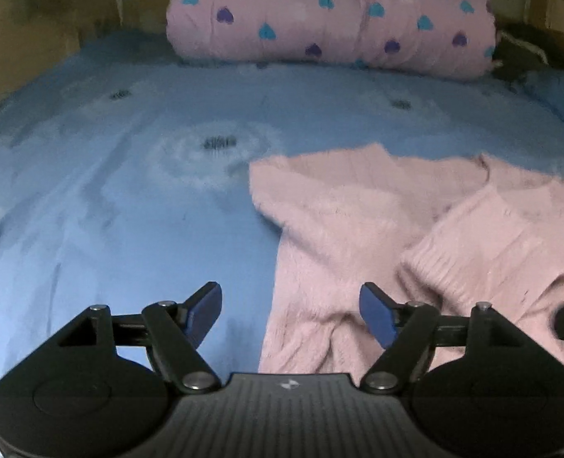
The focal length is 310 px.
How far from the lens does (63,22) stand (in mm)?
748

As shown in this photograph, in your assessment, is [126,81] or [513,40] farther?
[513,40]

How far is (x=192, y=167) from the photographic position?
34.5 centimetres

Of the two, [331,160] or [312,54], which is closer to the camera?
[331,160]

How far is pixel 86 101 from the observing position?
1.857 feet

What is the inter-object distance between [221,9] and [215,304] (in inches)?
28.10

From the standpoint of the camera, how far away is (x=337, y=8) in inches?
22.37

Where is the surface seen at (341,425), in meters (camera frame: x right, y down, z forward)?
(0.011, 0.036, 0.048)

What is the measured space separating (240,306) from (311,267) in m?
0.06

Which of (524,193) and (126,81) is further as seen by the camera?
(126,81)

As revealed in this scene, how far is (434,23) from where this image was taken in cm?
54.9

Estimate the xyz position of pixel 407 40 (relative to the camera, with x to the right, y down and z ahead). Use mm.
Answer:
(294, -444, 592)

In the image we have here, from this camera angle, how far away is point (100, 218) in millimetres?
284

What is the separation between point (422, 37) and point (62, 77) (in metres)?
1.06

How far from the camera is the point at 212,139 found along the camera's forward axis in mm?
396

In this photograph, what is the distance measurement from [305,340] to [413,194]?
198mm

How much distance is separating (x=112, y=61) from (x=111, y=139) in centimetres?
71.4

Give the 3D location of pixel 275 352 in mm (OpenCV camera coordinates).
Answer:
(-4, 73, 173)

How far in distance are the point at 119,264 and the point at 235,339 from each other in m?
0.12

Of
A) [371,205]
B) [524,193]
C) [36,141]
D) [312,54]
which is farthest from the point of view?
[312,54]

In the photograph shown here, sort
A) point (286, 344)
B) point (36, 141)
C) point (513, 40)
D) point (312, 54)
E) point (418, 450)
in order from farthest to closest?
point (513, 40) > point (312, 54) > point (36, 141) > point (286, 344) > point (418, 450)

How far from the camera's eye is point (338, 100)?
0.52 m

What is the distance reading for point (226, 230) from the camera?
271 millimetres
